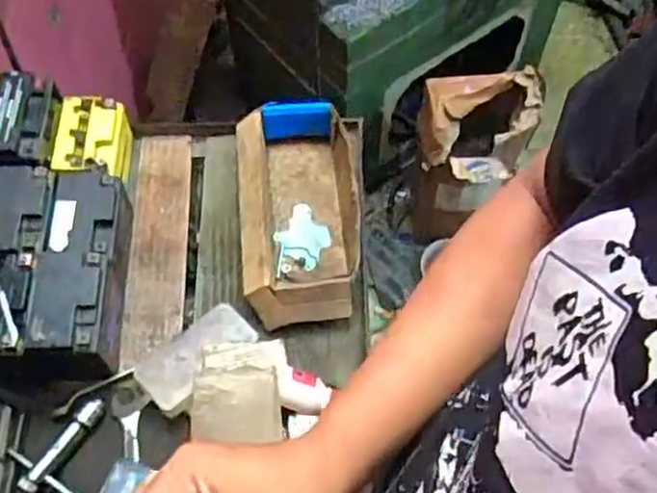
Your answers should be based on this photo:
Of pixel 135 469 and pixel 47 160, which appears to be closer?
pixel 135 469

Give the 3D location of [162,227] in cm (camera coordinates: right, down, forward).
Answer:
(-20.6, -2.3, 86.3)

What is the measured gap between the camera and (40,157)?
791 mm

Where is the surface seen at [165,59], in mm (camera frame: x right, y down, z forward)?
(-374, -430, 1599)

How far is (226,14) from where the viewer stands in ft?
5.37

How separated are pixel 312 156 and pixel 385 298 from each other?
766 mm

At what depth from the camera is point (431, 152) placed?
1.34m

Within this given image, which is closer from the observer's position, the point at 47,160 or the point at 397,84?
the point at 47,160

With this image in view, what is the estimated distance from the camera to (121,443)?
0.73 m

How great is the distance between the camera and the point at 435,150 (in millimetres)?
1346

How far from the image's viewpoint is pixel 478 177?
1.33 metres

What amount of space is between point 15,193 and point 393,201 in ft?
3.54

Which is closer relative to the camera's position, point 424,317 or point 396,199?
point 424,317

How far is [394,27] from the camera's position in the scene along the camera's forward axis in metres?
1.34

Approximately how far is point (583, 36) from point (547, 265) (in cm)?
179.3

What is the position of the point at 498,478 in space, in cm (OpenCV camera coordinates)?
(7.4, 10.1, 30.6)

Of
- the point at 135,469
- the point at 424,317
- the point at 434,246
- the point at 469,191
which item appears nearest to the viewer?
the point at 424,317

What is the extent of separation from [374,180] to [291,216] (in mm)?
851

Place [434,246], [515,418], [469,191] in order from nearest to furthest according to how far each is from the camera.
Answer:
[515,418], [469,191], [434,246]

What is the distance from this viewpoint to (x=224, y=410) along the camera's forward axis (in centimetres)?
68.0

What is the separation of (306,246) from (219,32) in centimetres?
101.0

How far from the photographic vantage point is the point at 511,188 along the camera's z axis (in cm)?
47.5

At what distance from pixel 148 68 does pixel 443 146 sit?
2.358ft
